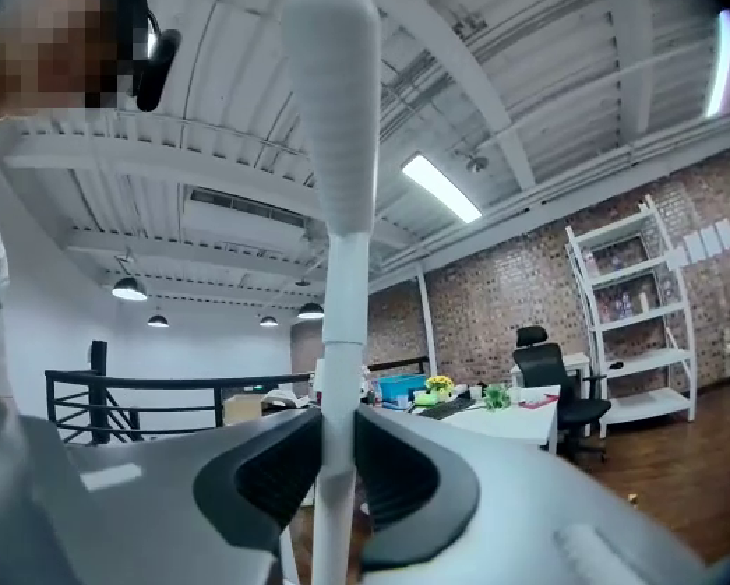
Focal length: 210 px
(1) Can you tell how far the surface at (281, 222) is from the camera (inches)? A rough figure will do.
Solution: Somewhere near 92 in.
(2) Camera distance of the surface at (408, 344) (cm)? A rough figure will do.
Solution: Estimated at 374 cm.
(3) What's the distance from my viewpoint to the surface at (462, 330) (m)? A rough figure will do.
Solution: Estimated at 3.04 m.
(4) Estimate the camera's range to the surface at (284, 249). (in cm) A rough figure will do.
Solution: I'd say 293 cm.
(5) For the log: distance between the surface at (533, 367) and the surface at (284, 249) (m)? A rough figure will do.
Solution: That's roughly 3.31 m.
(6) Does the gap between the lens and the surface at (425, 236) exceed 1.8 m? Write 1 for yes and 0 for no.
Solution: 1
